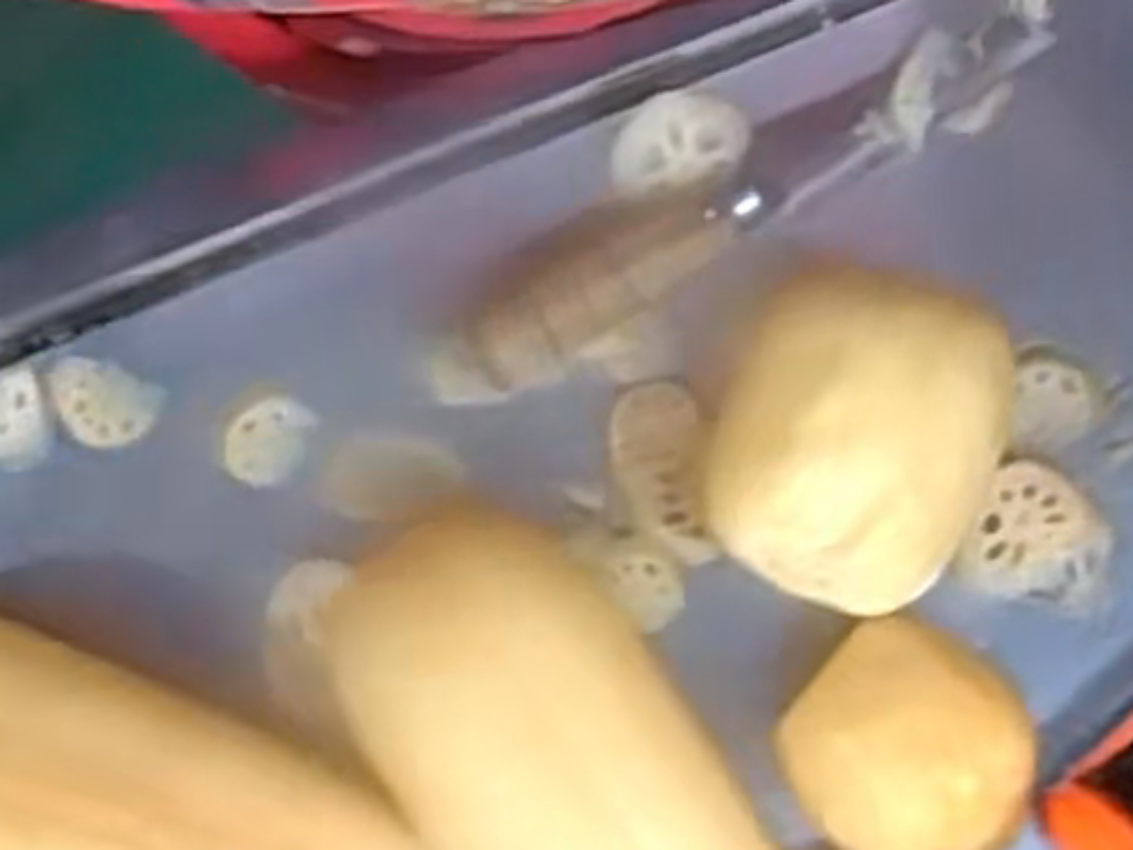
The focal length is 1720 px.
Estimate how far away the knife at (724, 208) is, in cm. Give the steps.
Edge pixels: (452, 373), (1012, 16)
True size across the line of sight ≈ 20.0 cm
Apparent size = √((1012 - 452)² + (373 - 16)²) = 664 px
Depth = focal length · true size / apparent size = 1720 · 20.0 / 664 = 51.8 cm
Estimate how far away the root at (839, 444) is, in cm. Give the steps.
Edge pixels: (858, 269), (858, 618)
True size across the line of sight ≈ 10.0 cm
Apparent size = 618 - 269 = 349 px
Depth = focal length · true size / apparent size = 1720 · 10.0 / 349 = 49.3 cm
